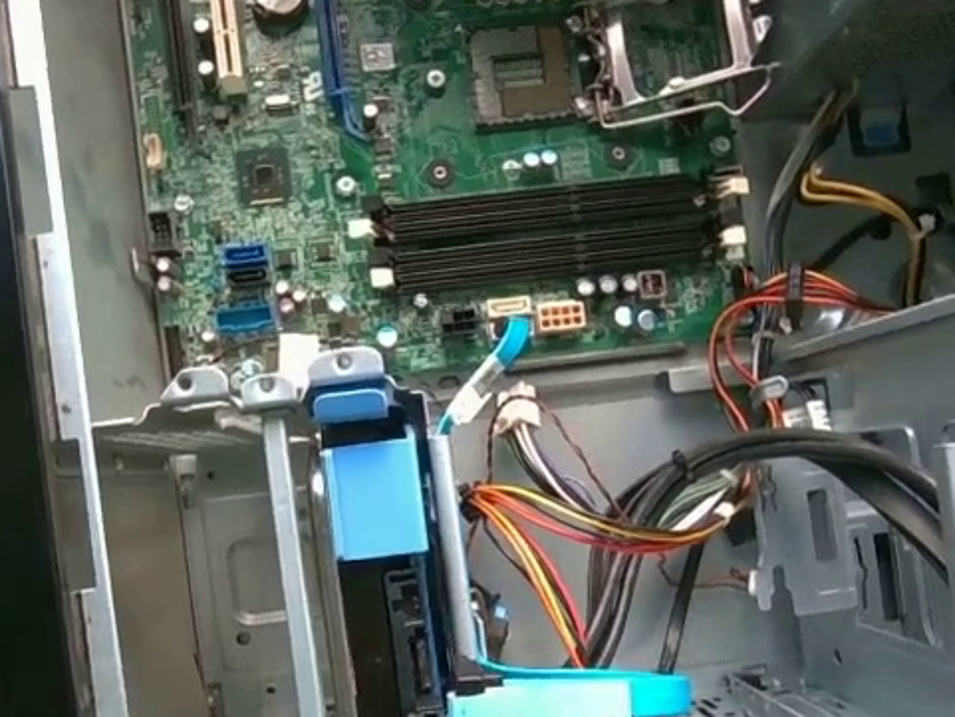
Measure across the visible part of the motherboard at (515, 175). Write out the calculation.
Physical span ≈ 23.7 cm
Endpoints: (145, 175), (731, 175)
Apparent span = 731 − 145 = 586 px
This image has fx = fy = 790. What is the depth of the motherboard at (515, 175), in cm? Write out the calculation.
Depth = focal length × physical span / apparent span = 790 × 23.7 / 586 = 32.0 cm
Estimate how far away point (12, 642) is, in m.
0.157
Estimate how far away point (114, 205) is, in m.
0.284
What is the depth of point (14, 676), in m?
0.157
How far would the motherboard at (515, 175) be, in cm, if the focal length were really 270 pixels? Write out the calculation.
Depth = focal length × physical span / apparent span = 270 × 23.7 / 586 = 10.9 cm
